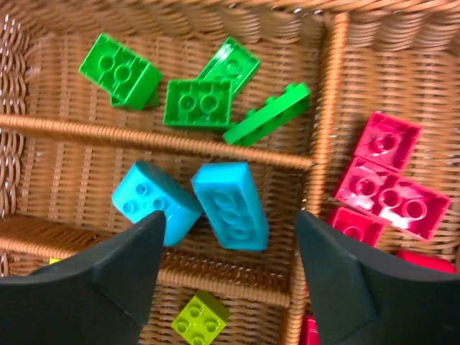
Is the green plastic brick at <203, 318> leftward or rightward of the gripper? Use a full sentence. -> To grasp the green plastic brick at <203, 318>, the jaws have to slide left.
